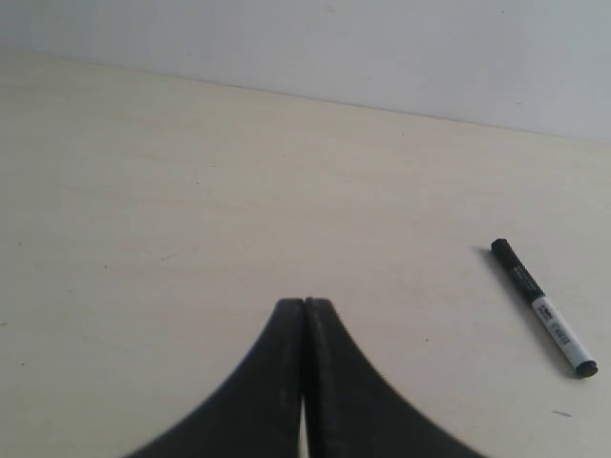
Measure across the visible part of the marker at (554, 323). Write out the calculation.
Actual size ≈ 14.4 cm
Opposite edges: (495, 240), (591, 375)
Apparent size = √((591 - 495)² + (375 - 240)²) = 166 px
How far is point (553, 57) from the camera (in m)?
0.689
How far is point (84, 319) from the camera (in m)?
0.312
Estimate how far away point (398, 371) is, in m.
0.326
